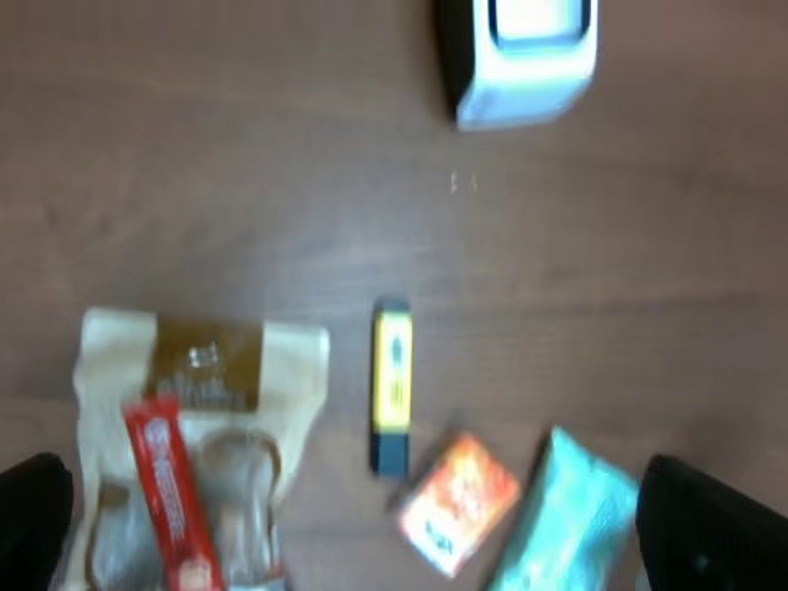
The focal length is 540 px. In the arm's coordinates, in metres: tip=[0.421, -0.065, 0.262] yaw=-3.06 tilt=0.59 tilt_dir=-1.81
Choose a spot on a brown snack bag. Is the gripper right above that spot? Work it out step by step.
Brown snack bag: pixel (245, 370)
Spot straight below the gripper: (264, 387)
Gap right in the picture: about -0.011 m
Gap up in the picture: about 0.010 m
Picture right, in the arm's axes = (cos(yaw), sin(yaw)) = (cos(-3.06), sin(-3.06)) = (-0.997, -0.082)
Picture up, in the arm's axes = (-sin(yaw), cos(yaw)) = (0.082, -0.997)
Move = gap right * picture right + gap up * picture up = -0.011 * (-0.997, -0.082) + 0.010 * (0.082, -0.997) = (0.012, -0.009) m
Target = tip + move = (0.421, -0.065) + (0.012, -0.009) = (0.433, -0.074) m
Length of the move = sqrt(0.012^2 + (-0.009)^2) = 0.015 m
Lined up (within 0.02 m)? 0.015 < 0.02, so yes
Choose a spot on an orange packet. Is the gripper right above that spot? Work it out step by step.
Orange packet: pixel (462, 499)
Spot straight below the gripper: (264, 387)
Gap right in the picture: about 0.130 m
Gap up in the picture: about -0.073 m
Picture right, in the arm's axes = (cos(yaw), sin(yaw)) = (cos(-3.06), sin(-3.06)) = (-0.997, -0.082)
Picture up, in the arm's axes = (-sin(yaw), cos(yaw)) = (0.082, -0.997)
Move = gap right * picture right + gap up * picture up = 0.130 * (-0.997, -0.082) + (-0.073) * (0.082, -0.997) = (-0.136, 0.062) m
Target = tip + move = (0.421, -0.065) + (-0.136, 0.062) = (0.285, -0.003) m
Length of the move = sqrt((-0.136)^2 + 0.062^2) = 0.149 m
Lined up (within 0.02 m)? 0.149 >= 0.02, so no
